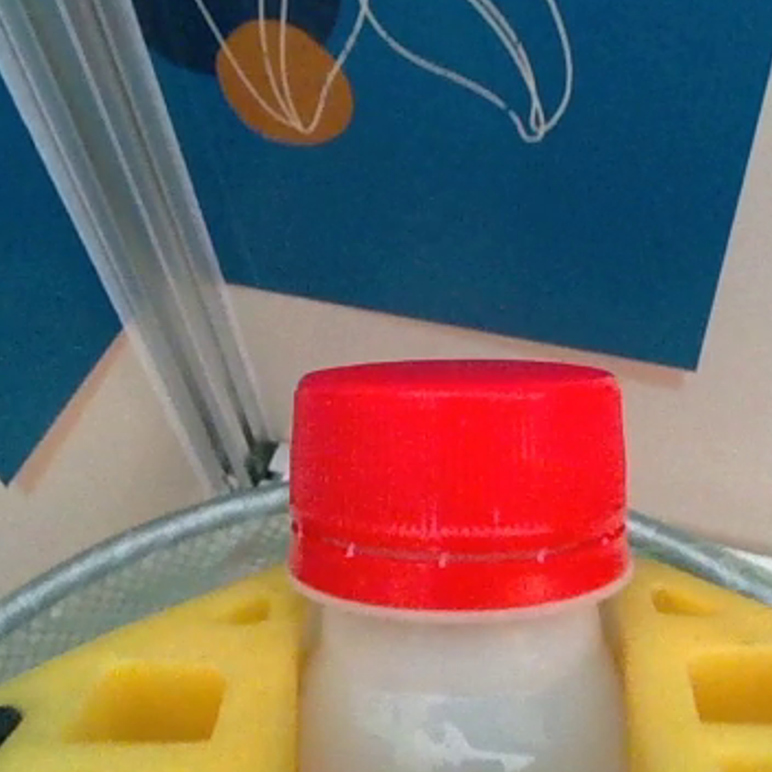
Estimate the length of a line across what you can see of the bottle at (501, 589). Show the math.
Actual span ≈ 2.8 cm
Edges: (301, 589), (615, 589)
Apparent span = 615 - 301 = 314 px
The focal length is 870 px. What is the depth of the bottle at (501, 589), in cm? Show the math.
Depth = focal length · actual span / apparent span = 870 · 2.8 / 314 = 7.8 cm
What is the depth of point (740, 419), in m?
0.426
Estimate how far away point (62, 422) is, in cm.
41.4
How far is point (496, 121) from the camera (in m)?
0.342
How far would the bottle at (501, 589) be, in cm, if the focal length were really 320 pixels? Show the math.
Depth = focal length · actual span / apparent span = 320 · 2.8 / 314 = 2.9 cm
